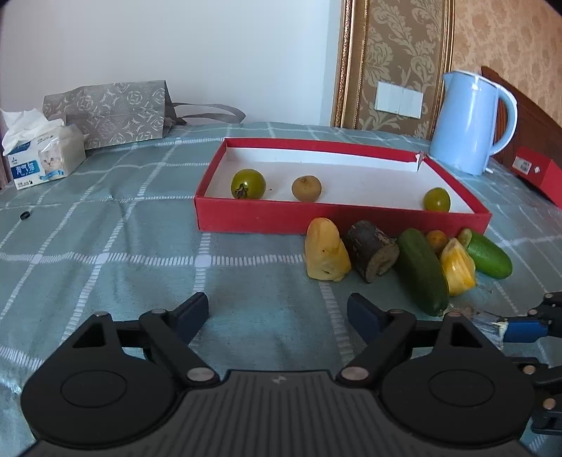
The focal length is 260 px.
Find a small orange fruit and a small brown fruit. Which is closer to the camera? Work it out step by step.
Small orange fruit: pixel (436, 240), depth ≈ 20.6 cm
Small brown fruit: pixel (306, 188), depth ≈ 25.7 cm
Depths: 20.6 < 25.7
Answer: small orange fruit
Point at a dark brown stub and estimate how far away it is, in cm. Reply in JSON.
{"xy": [371, 250], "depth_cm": 17.9}
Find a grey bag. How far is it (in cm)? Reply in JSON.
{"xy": [109, 113], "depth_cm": 39.0}
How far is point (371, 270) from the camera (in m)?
0.183
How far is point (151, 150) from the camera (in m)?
0.404
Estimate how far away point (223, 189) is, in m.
0.277
